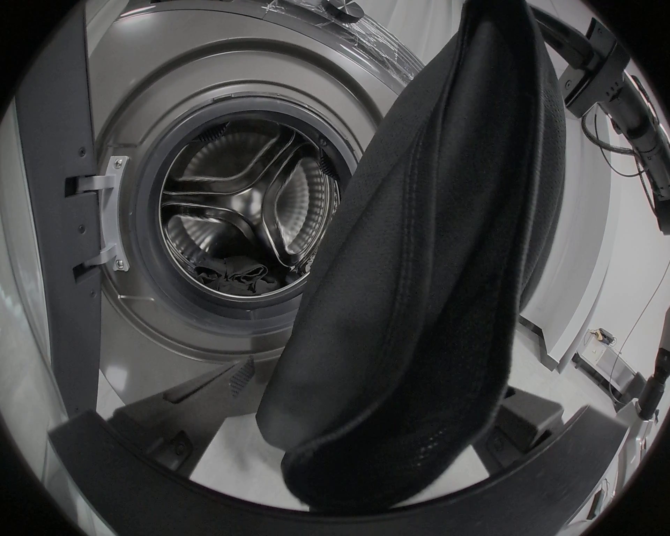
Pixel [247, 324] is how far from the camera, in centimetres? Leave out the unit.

26.0

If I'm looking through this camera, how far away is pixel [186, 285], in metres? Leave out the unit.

0.227

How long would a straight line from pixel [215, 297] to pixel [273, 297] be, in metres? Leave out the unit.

0.104

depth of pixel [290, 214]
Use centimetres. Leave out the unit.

53.1

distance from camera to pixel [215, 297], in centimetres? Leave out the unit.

27.4

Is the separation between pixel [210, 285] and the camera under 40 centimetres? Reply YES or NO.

YES.

